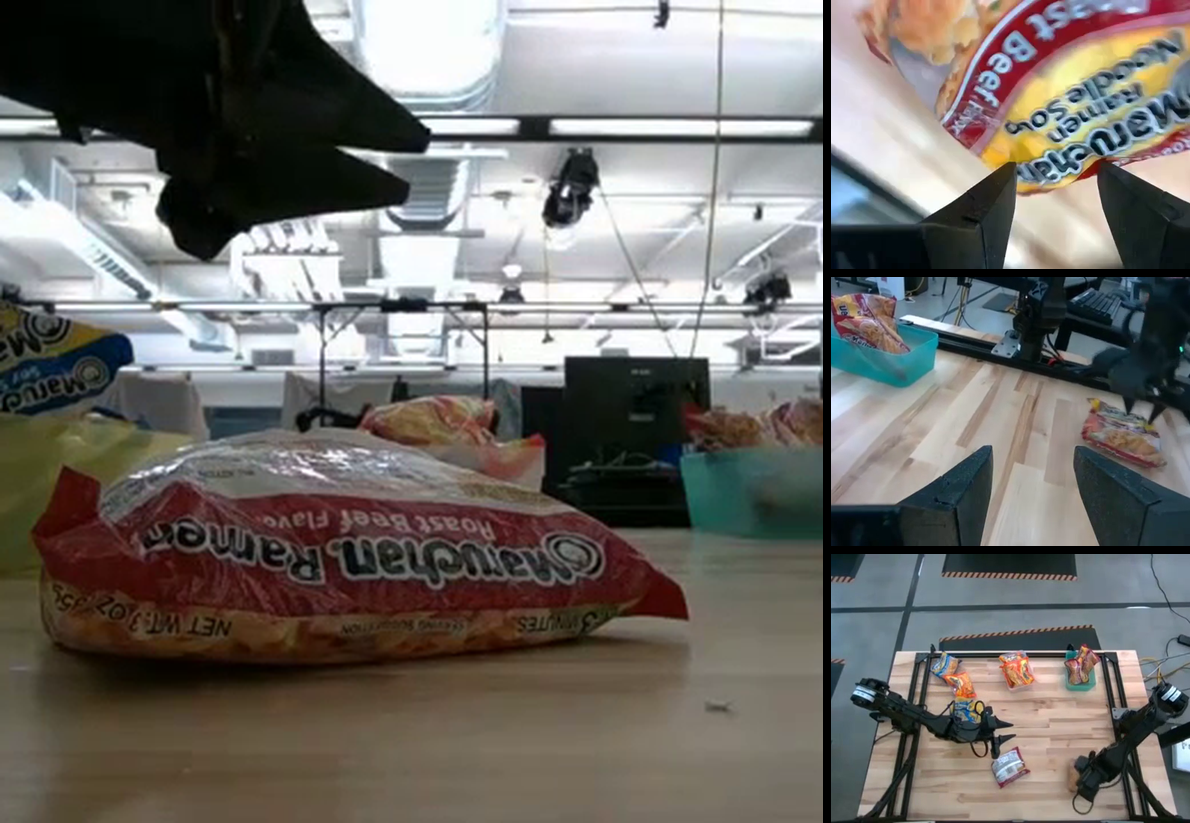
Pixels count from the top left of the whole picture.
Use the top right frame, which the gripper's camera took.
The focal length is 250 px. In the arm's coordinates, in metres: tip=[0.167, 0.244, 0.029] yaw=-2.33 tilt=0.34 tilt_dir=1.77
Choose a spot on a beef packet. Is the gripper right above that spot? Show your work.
Beef packet: at (1102, 82)
Where the gripper would land: (1064, 175)
Error right in the image ≈ 0.010 m
Error up in the image ≈ 0.046 m
Image right, in the arm's axes = (cos(yaw), sin(yaw)) = (cos(-2.33), sin(-2.33)) = (-0.688, -0.725)
Image up, in the arm's axes = (-sin(yaw), cos(yaw)) = (0.725, -0.688)
Move = error right × image right + error up × image up = 0.010 × (-0.688, -0.725) + 0.046 × (0.725, -0.688) = (0.026, -0.039) m
New position = tip + move = (0.167, 0.244) + (0.026, -0.039) = (0.193, 0.205) m
Distance to move = √(0.026² + (-0.039)²) = 0.047 m
Lined up (within 0.02 m)? 0.047 ≥ 0.02, so no
